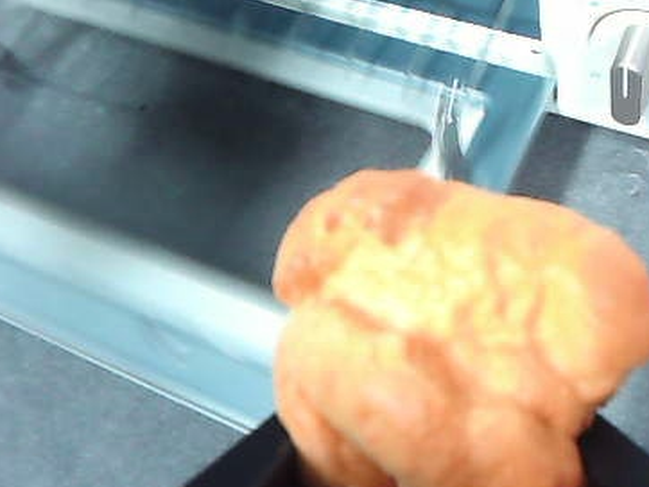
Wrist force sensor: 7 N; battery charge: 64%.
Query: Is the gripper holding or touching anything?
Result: Yes, it seems to be holding a lumpy, golden-orange item that looks like bread or fried food.
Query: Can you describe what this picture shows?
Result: A lumpy golden-orange food-like item is seen close up at the gripper, above a dark surface with a pale blue-grey frame and a white panel with a knob in the corner.
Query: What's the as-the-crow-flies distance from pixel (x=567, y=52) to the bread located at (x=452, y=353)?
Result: Between pixel (x=567, y=52) and the bread located at (x=452, y=353), the distance is 20.5 cm.
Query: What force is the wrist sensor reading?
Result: The wrist force sensor reads 7 N.
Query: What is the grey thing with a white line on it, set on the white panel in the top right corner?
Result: It looks like a control knob.
